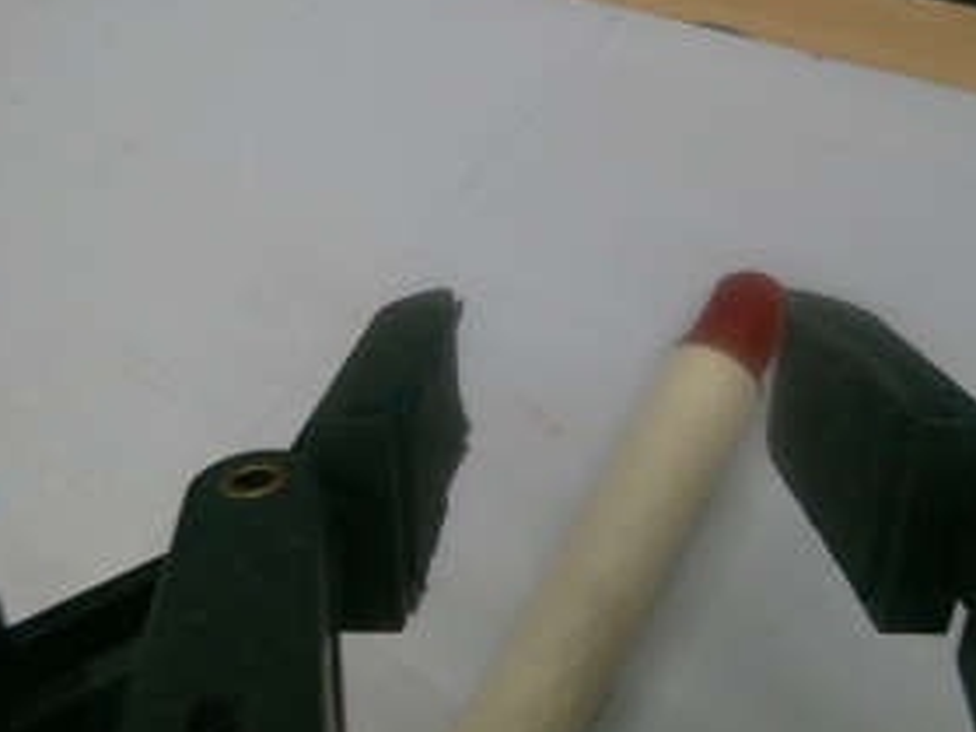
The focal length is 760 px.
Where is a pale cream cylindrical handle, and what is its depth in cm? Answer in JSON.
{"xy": [547, 677], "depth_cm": 13.6}
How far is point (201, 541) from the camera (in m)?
0.062
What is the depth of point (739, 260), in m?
0.218
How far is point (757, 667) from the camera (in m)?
0.151
